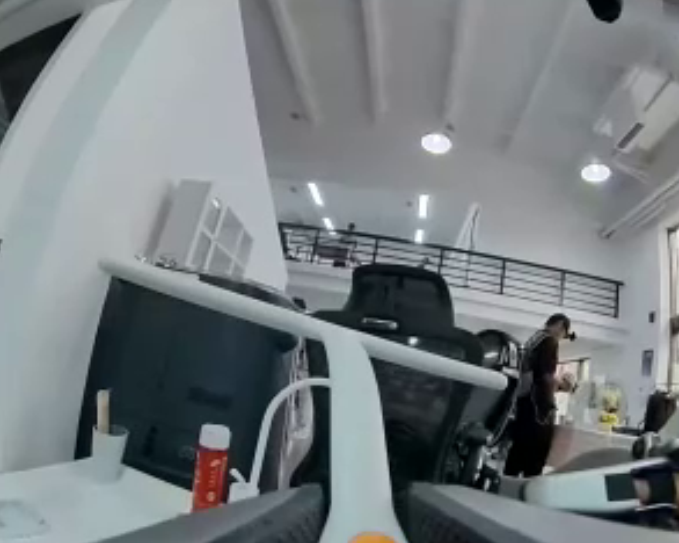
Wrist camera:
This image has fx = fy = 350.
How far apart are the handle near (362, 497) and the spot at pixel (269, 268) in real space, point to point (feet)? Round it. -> The real-world distance between the handle near (362, 497) and the spot at pixel (269, 268) is approximately 13 ft.
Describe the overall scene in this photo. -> The view is a bright, white-walled indoor space with a high ceiling, hanging lights and an upper level behind a black railing. A white table on the left holds a cup and a red container with a white cap, with a black office chair near the middle. On the right, a person in dark clothes and a cap stands by a cluttered work area.
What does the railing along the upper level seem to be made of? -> It seems to be made of black-painted metal.
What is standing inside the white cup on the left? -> A light brown, stick-like object is standing in the white cup.
